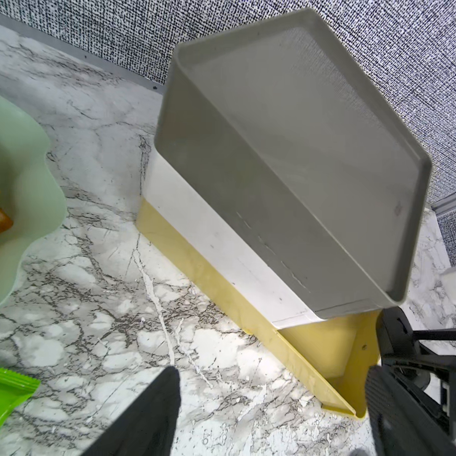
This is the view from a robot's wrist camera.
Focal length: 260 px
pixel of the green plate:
x=26, y=166
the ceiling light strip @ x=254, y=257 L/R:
not visible
